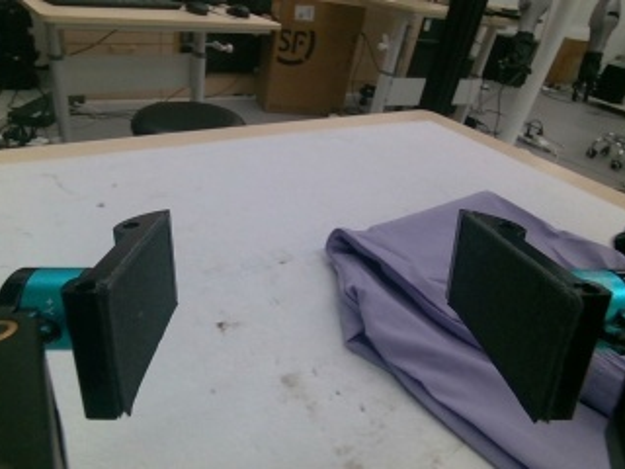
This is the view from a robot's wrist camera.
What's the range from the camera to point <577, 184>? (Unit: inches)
22.7 inches.

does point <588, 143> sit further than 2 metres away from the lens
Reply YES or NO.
YES.

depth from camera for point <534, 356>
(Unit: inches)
3.2 inches.

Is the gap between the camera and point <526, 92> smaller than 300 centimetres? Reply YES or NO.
YES.

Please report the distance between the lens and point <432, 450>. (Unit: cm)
20.5 centimetres.

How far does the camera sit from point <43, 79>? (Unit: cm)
233.9 centimetres.

